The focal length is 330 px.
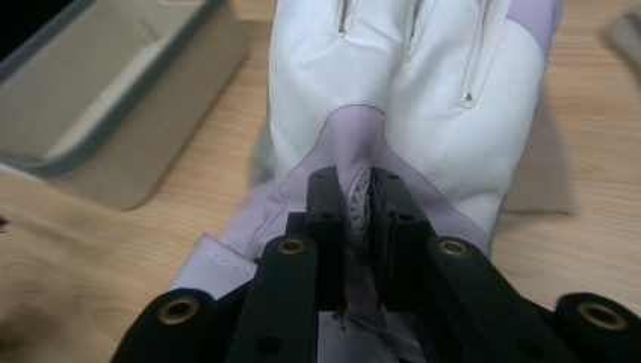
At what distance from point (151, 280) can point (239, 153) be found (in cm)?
13.4

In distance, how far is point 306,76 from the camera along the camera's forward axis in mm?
119

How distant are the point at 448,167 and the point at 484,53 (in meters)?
0.05

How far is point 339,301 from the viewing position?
8.3 centimetres

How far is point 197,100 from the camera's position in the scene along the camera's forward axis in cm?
33.6

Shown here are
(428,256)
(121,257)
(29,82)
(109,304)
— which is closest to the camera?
(428,256)

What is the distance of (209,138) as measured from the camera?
1.116 feet

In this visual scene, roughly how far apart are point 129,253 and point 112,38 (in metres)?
0.30

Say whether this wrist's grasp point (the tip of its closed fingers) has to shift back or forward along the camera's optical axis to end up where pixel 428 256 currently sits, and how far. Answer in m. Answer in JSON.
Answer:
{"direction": "back", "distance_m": 0.043}

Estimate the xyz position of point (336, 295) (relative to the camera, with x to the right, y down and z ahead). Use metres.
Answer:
(0.004, 0.029, 0.083)

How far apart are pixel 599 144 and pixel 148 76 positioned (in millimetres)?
360

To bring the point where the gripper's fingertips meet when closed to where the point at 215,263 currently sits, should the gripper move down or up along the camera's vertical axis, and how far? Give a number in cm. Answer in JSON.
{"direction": "down", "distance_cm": 2.8}

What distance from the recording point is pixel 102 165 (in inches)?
10.10

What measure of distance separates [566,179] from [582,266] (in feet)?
0.22

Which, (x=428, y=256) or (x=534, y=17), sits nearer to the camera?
(x=428, y=256)

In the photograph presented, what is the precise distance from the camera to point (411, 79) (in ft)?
0.41

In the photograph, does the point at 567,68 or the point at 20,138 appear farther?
the point at 20,138

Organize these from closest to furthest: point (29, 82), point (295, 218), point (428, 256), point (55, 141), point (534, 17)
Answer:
1. point (428, 256)
2. point (295, 218)
3. point (534, 17)
4. point (29, 82)
5. point (55, 141)

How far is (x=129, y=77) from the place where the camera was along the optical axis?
429 millimetres

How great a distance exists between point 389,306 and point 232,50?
1.165ft

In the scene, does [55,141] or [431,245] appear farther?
[55,141]

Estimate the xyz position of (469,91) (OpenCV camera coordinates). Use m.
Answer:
(0.059, -0.035, 0.129)

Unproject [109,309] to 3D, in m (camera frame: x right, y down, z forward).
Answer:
(-0.167, 0.102, 0.259)

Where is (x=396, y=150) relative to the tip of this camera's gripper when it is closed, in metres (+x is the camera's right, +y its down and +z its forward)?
(0.021, -0.018, 0.014)

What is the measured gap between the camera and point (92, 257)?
289 millimetres

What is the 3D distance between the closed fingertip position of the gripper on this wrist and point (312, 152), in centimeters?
2.5

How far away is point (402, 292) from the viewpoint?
0.260 feet
